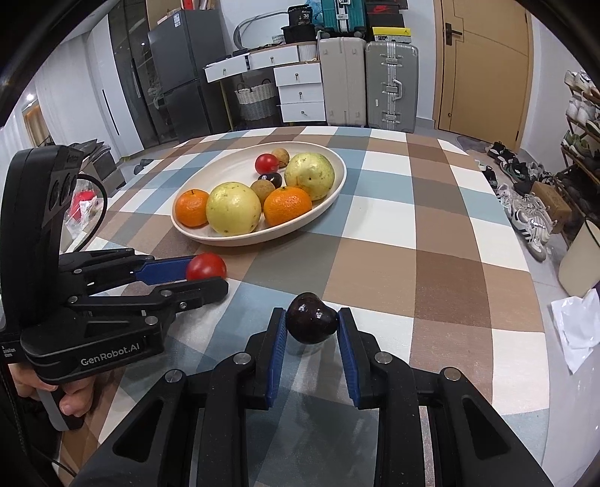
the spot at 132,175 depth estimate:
182.7 cm.
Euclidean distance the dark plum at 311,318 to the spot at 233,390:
6.4 cm.
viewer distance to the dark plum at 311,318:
11.9 cm.
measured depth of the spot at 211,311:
17.4 cm.
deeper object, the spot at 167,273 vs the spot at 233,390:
The spot at 167,273.
